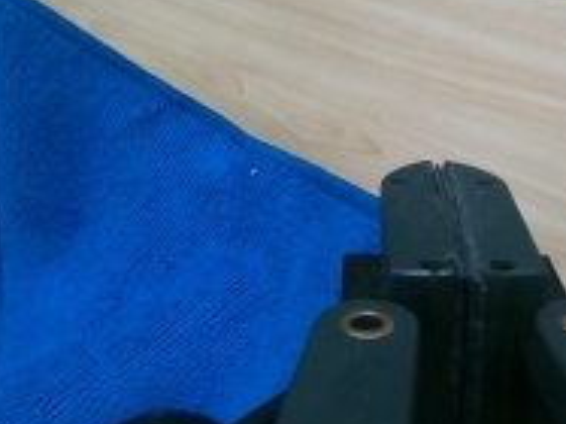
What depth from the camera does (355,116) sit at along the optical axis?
1.157 feet

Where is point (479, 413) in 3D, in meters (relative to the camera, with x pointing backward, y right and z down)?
(-0.079, 0.024, 0.025)

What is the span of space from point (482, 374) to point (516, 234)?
20 mm

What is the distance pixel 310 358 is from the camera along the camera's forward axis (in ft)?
0.214

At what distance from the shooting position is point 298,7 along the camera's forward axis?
44.0 cm

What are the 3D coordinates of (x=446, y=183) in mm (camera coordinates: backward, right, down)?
(-112, 29, -5)

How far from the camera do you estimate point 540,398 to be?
7.2 cm

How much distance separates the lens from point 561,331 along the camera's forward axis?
65 millimetres

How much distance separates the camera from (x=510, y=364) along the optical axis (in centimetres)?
7.8

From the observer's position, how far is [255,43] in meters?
0.418

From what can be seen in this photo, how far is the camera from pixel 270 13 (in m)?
0.440

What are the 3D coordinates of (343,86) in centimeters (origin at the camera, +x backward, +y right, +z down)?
(-37.3, 3.5, -7.2)

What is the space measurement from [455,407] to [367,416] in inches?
1.16

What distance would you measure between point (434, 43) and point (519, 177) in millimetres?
122

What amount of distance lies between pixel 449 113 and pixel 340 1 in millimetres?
142

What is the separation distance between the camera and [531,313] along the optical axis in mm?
77
